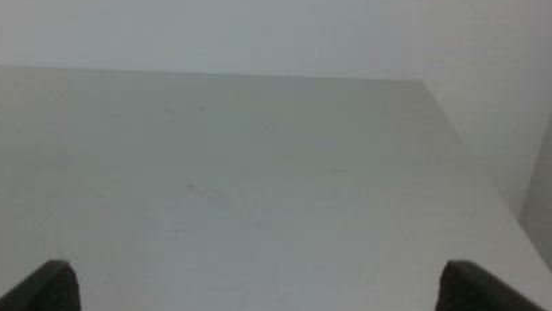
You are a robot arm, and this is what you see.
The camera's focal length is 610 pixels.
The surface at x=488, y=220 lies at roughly 46 centimeters from the camera.
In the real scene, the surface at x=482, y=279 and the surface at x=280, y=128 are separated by 45 centimeters, point to point.
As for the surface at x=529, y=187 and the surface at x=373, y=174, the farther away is the surface at x=529, y=187.
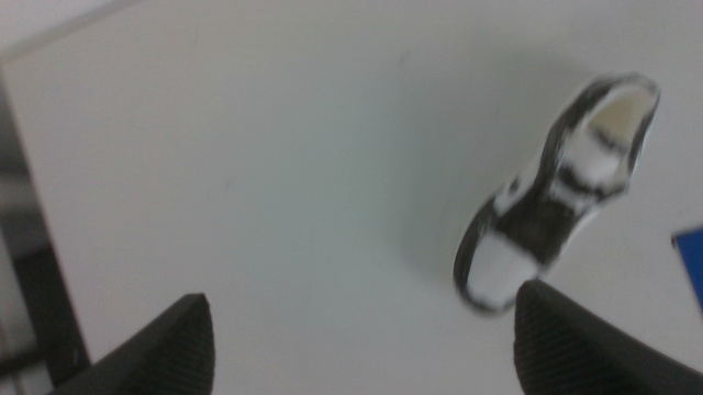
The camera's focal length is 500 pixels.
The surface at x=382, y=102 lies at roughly 35 centimeters from the camera.
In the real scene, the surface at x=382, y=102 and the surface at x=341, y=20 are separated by 7 centimeters, point to point.
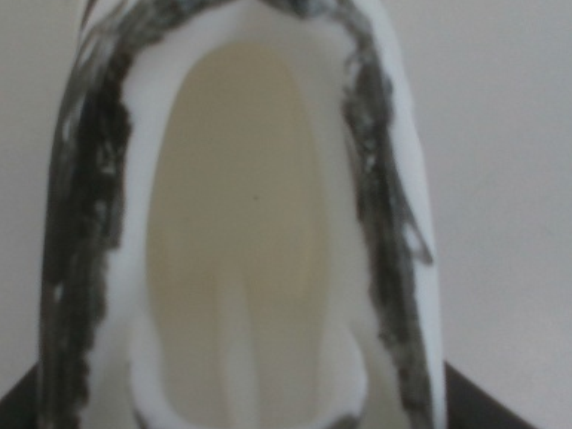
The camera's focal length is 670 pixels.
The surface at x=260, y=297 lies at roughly 11 centimeters from the camera.
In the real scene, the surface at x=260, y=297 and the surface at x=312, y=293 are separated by 1 centimeter, point to point.
